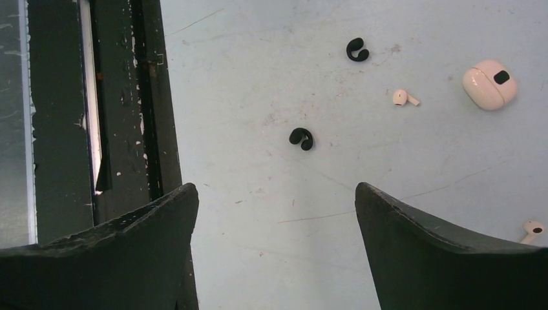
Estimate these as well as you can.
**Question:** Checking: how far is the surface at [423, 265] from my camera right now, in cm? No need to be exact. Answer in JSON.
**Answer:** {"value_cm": 8}

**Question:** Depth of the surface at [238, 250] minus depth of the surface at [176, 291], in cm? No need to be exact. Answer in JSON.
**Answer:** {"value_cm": 17}

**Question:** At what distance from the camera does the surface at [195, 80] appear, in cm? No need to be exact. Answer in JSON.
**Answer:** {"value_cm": 32}

